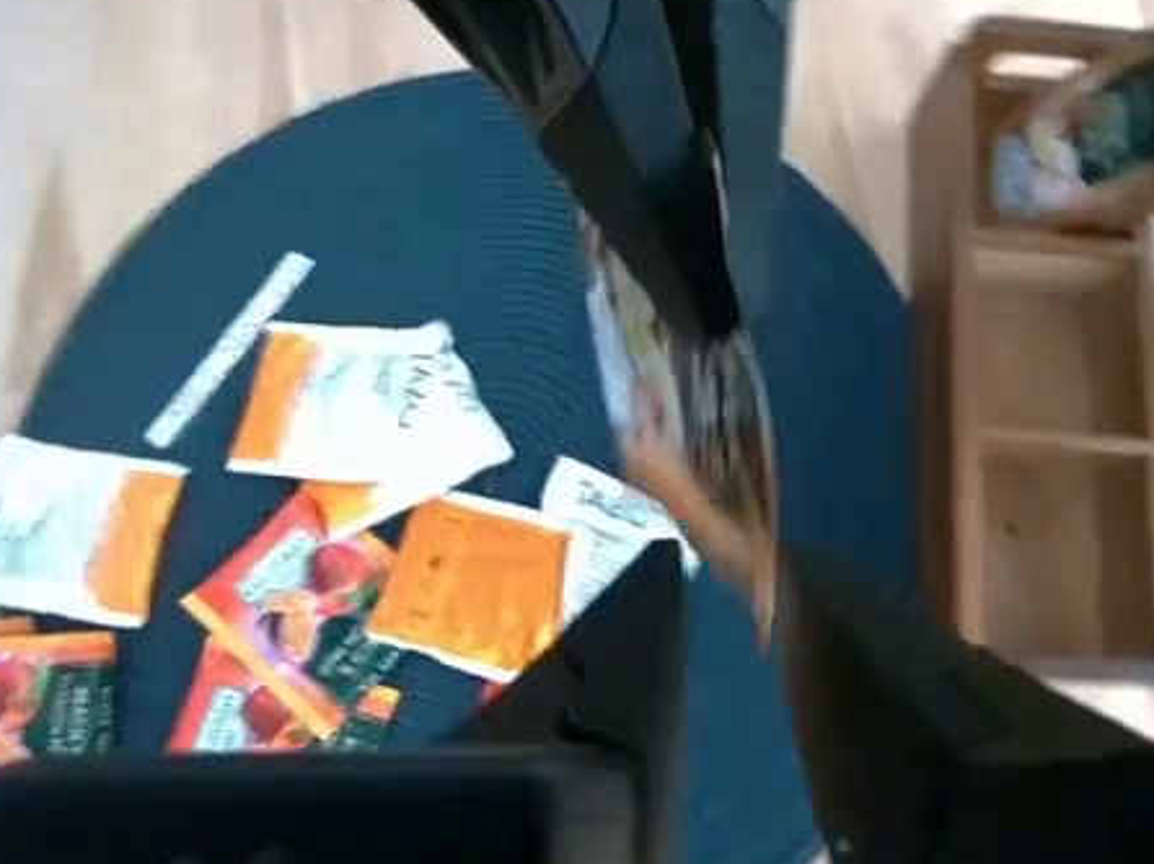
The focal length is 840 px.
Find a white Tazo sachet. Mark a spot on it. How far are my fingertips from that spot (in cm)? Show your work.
Where the fingertips would meet: at (743, 570), depth ~ 10.9 cm
White Tazo sachet: at (58, 534), depth ~ 32.5 cm
Forward = object depth - fingertip depth = 32.5 - 10.9 = 21.6 cm
Right of the fingertips ~ -24.7 cm
Down from the fingertips ~ 2.3 cm
Straight-line distance = sqrt(forward**2 + right**2 + down**2) = sqrt(21.6**2 + (-24.7)**2 + 2.3**2) = 32.9 cm
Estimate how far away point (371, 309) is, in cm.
35.4
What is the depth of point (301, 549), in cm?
32.5
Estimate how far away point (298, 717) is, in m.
0.31
